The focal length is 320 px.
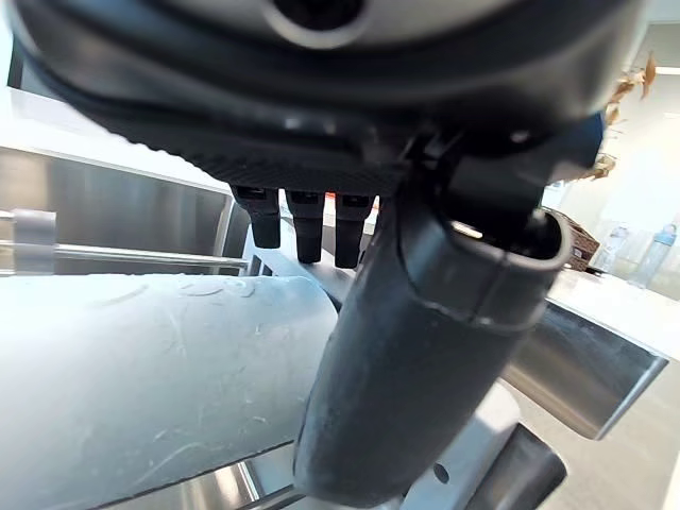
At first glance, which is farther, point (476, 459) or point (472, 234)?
point (476, 459)

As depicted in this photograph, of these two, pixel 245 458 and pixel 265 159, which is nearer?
pixel 265 159

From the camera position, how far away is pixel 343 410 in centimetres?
6.6

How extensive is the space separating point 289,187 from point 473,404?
0.196 feet

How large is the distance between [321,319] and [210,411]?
38 mm

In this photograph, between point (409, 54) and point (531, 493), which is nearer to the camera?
point (409, 54)

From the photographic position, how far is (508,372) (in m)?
0.13

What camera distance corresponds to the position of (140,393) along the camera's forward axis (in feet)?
0.24

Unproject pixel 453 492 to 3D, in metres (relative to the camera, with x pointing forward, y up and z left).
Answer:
(0.099, -0.068, -0.030)

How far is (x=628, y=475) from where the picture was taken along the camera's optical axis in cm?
11.3

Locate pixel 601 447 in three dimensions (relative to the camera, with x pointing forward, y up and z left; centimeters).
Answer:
(12.2, -6.8, -9.4)

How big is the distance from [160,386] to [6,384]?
0.095ft

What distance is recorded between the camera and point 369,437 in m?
0.07

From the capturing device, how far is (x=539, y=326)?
4.92 inches

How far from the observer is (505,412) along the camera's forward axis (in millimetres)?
81

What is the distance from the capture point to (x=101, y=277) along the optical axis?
0.294 ft

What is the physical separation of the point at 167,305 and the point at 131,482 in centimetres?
3.9

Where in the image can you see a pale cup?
(137, 372)
